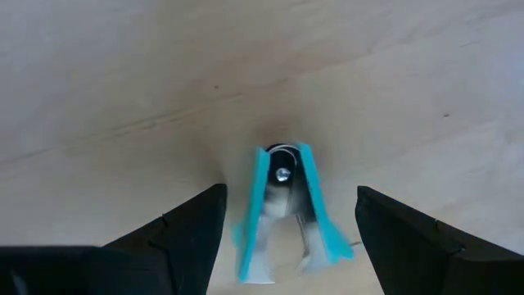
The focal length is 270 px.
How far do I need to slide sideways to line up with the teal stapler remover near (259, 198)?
Left: 0.5 in.
